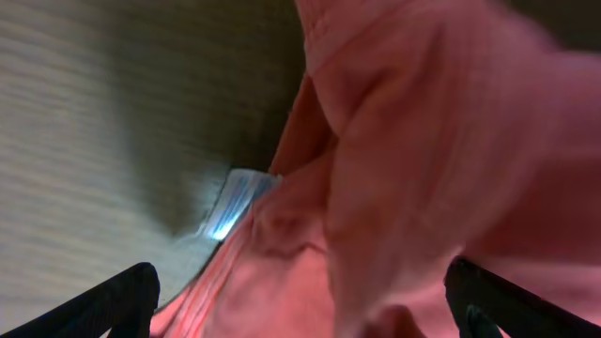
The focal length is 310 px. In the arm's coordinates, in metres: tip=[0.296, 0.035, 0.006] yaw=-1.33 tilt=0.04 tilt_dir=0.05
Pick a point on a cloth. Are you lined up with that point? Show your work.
Cloth: pixel (300, 305)
Spot straight below the gripper: (299, 259)
Gap right in the picture ≈ 0.000 m
Gap up in the picture ≈ -0.021 m
Picture right, in the arm's axes = (cos(yaw), sin(yaw)) = (cos(-1.33), sin(-1.33)) = (0.238, -0.971)
Picture up, in the arm's axes = (-sin(yaw), cos(yaw)) = (0.971, 0.238)
Move = gap right · picture right + gap up · picture up = 0.000 · (0.238, -0.971) + (-0.021) · (0.971, 0.238) = (-0.020, -0.005) m
Goal = tip + move = (0.296, 0.035) + (-0.020, -0.005) = (0.276, 0.030) m
Length of the move = √((-0.020)² + (-0.005)²) = 0.021 m
Lined up (within 0.02 m)? 0.021 ≥ 0.02, so no
